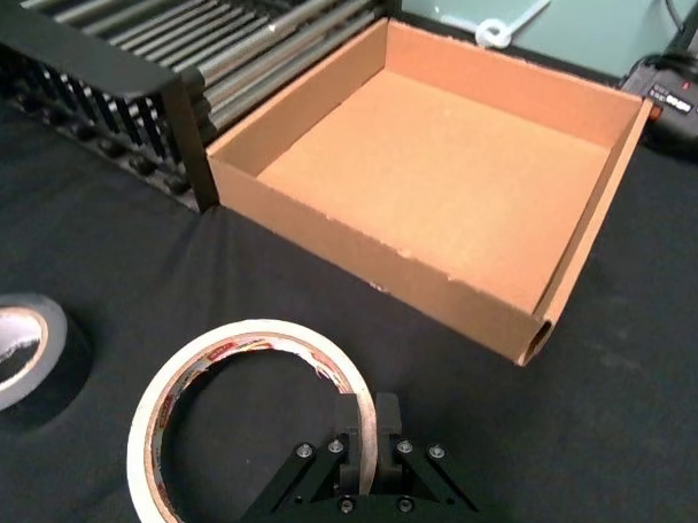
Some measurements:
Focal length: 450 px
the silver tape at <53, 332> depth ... 20 cm
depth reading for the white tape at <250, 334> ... 20 cm
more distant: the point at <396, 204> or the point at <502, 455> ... The point at <396, 204>
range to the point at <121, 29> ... 39 cm
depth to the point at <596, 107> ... 30 cm
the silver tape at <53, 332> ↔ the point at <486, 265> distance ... 21 cm
